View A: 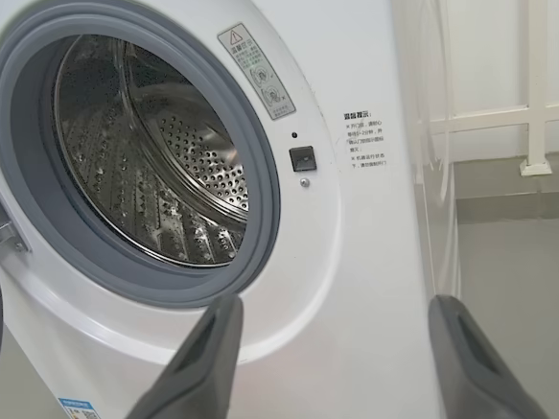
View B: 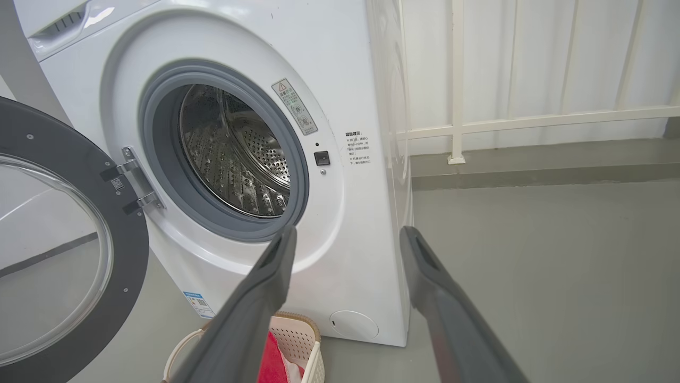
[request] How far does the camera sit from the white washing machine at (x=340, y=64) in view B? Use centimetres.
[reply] Approximately 30 cm
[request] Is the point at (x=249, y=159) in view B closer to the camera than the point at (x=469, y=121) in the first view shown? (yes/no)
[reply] Yes
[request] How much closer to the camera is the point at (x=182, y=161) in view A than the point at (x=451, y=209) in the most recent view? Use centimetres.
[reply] 16 cm
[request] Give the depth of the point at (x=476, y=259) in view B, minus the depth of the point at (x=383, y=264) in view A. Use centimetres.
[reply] 33 cm
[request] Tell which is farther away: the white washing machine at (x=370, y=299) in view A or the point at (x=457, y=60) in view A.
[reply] The point at (x=457, y=60) in view A
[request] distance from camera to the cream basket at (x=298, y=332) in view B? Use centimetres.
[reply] Approximately 52 cm
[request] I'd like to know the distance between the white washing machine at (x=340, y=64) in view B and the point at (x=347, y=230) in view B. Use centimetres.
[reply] Approximately 24 cm
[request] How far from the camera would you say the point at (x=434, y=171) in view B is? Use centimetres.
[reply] Approximately 109 cm
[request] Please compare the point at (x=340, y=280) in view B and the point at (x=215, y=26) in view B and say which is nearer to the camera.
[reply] The point at (x=215, y=26) in view B
